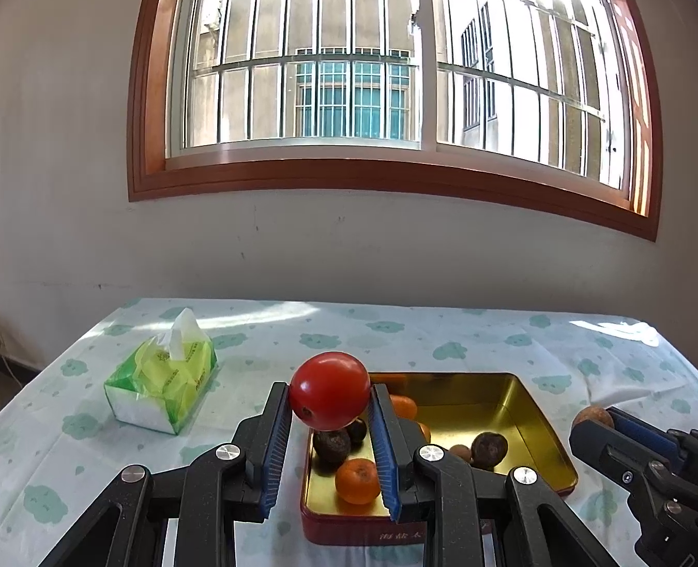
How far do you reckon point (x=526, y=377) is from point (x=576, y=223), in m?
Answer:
0.505
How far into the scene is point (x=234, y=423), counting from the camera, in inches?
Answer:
12.2
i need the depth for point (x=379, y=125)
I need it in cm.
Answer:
82.2
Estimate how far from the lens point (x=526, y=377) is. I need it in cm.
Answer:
40.8
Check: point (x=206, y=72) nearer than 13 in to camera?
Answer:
no
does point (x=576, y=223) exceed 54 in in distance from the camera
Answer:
no
